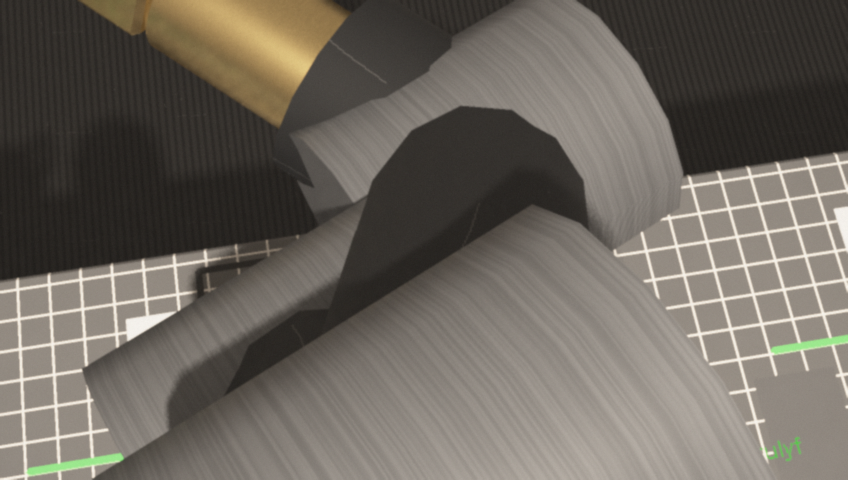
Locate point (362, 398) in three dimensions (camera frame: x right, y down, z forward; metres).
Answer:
(-0.012, 0.031, 0.241)

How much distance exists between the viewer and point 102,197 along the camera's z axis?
5.446 feet

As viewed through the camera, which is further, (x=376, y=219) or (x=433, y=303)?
(x=376, y=219)

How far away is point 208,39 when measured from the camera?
46.8cm

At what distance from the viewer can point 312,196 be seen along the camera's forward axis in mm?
487

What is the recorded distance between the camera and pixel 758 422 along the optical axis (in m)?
0.585

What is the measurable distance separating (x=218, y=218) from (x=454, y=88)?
1.246 meters

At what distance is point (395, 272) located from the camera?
0.316m

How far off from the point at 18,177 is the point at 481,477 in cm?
155.4

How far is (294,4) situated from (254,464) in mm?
266

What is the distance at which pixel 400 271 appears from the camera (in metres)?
0.316

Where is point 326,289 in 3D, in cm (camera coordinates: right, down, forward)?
(-2.9, 1.5, 36.6)

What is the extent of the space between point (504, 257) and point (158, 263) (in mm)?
386

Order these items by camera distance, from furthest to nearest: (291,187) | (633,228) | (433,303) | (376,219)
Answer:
(291,187), (633,228), (376,219), (433,303)

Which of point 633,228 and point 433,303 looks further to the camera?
point 633,228

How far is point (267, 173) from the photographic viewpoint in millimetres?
1673

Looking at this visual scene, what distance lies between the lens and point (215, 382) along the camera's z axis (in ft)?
1.155

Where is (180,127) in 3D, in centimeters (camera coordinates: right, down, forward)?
(-33.8, -15.6, 170.0)

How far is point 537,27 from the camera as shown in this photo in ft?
1.470

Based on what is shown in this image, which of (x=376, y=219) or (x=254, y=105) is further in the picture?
(x=254, y=105)

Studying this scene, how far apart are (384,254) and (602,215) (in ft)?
0.446

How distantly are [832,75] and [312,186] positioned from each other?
4.652 feet

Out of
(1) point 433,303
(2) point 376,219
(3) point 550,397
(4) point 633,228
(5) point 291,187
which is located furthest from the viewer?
(5) point 291,187
